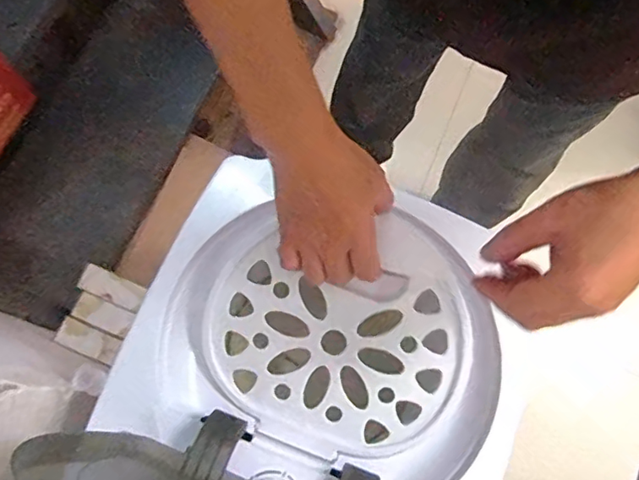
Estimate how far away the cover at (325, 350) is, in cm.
51.1
